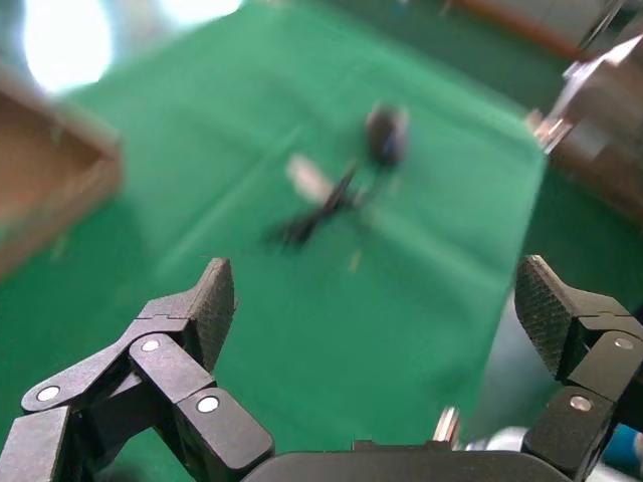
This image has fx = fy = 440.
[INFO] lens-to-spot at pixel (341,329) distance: 17in
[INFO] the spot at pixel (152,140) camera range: 21in
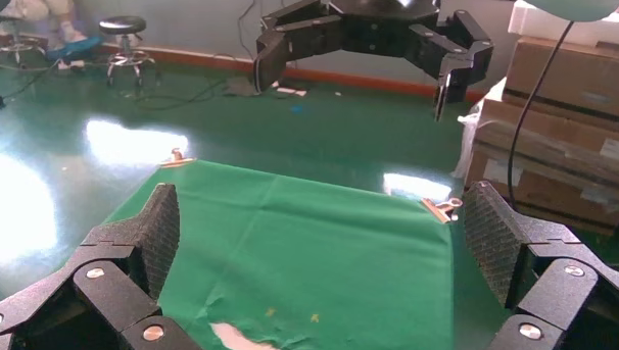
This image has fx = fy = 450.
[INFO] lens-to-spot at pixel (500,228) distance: 5in
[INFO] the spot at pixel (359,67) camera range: 143in
